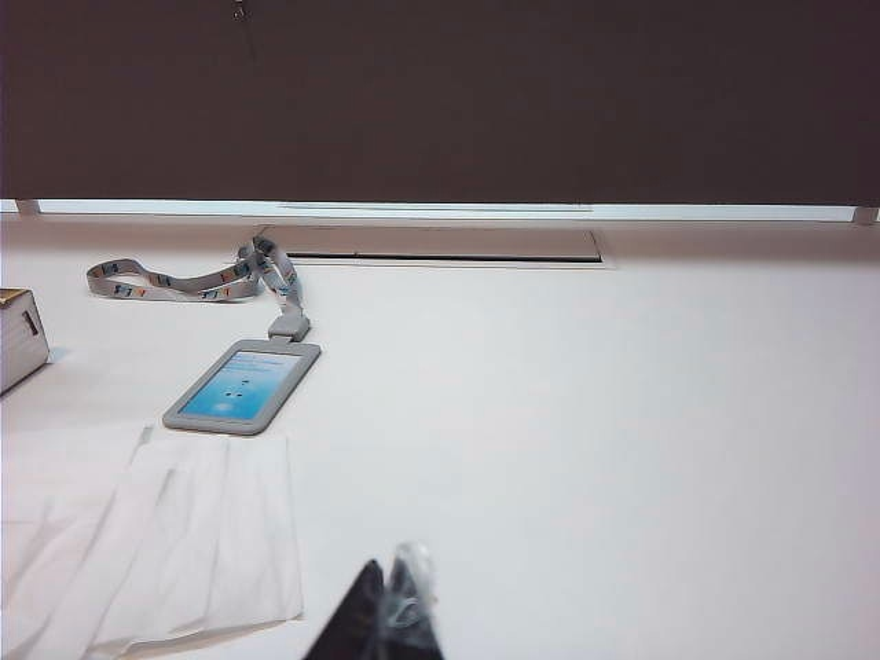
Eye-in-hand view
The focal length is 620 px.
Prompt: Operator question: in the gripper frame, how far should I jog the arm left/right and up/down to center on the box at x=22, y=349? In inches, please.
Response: Left: 11.5in and down: 6.3in

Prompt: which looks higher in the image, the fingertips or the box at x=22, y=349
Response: The box at x=22, y=349

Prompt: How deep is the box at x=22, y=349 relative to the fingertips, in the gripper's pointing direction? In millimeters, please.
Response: Approx. 296mm

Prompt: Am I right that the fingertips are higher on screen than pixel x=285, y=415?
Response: No

